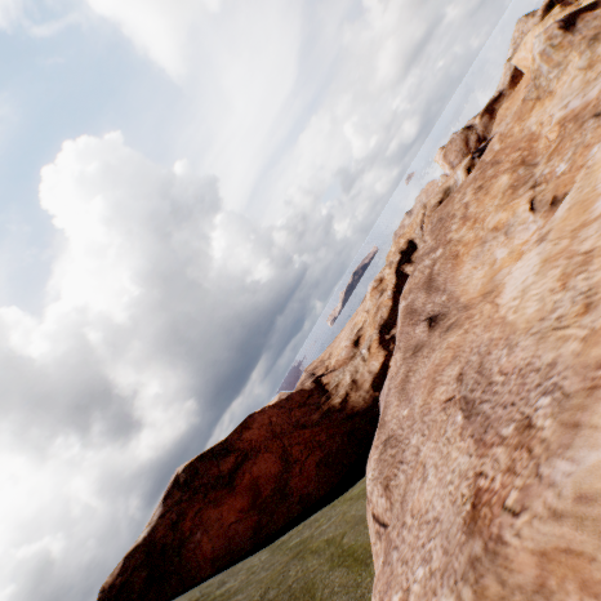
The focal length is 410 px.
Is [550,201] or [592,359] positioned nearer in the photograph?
[592,359]

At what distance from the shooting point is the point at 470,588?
15.6ft

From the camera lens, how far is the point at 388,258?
4934 centimetres

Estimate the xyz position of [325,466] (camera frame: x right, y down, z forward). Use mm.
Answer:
(1667, 10709, 25663)

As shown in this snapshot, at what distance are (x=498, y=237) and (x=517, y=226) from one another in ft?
3.60

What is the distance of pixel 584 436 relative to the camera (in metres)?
5.25

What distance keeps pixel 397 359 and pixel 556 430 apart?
489 inches

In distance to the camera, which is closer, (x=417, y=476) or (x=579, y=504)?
(x=579, y=504)

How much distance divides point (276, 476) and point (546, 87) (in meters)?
27.9

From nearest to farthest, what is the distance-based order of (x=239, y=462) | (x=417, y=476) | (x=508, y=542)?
(x=508, y=542) → (x=417, y=476) → (x=239, y=462)

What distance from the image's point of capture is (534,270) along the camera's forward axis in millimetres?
10020

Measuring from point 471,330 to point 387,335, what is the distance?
22626 mm

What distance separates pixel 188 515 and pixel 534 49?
33433 millimetres

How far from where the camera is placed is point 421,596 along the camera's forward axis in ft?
19.0

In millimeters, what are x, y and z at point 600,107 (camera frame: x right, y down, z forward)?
(11917, -7552, 16773)

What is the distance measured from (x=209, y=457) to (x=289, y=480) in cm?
547

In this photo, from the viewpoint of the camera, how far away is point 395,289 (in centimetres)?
3877

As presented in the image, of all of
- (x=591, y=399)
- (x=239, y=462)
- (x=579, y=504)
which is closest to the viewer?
(x=579, y=504)

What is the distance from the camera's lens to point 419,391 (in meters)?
12.9

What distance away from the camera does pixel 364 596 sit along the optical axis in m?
9.70

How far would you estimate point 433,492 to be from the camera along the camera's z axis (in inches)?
307

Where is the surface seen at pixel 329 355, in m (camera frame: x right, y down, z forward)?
(3.78, 7.11, 51.65)
